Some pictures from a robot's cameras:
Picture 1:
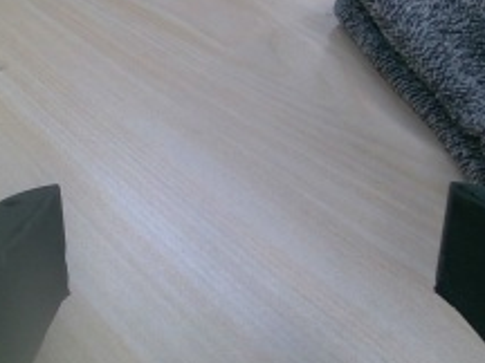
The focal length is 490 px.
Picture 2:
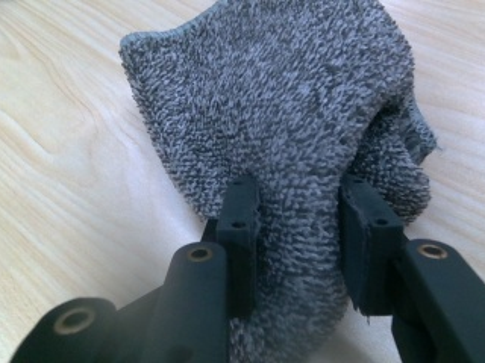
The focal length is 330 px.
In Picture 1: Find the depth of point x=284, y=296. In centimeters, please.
about 15.9 cm

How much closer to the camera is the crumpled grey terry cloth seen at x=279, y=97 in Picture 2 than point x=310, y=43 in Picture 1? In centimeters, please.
13.3 cm

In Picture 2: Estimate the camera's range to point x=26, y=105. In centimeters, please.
about 18.5 cm

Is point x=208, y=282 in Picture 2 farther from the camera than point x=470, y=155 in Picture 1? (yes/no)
no

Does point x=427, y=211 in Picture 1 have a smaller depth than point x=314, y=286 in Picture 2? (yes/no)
no

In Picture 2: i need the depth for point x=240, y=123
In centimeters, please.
about 10.5 cm

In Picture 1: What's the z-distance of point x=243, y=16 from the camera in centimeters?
about 24.4 cm

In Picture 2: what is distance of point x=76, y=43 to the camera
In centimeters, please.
about 20.8 cm

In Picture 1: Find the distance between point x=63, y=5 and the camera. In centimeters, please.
about 25.7 cm

